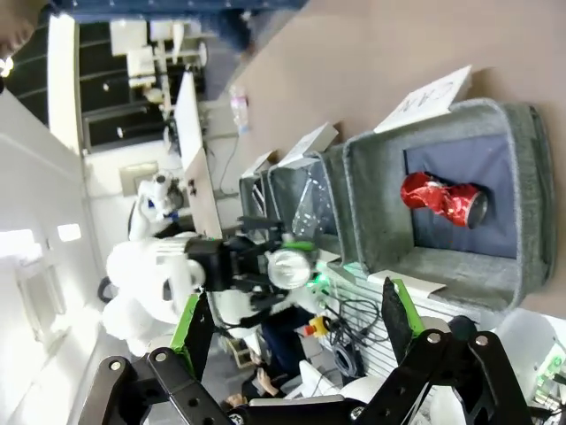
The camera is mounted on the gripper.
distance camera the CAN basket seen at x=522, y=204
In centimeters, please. ~23.7 centimeters.
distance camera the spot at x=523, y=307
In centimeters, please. ~33.1 centimeters.
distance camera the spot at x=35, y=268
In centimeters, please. ~234.6 centimeters.
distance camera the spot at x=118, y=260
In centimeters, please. ~49.5 centimeters.
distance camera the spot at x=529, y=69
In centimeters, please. ~26.2 centimeters.
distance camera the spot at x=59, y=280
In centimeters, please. ~289.1 centimeters.
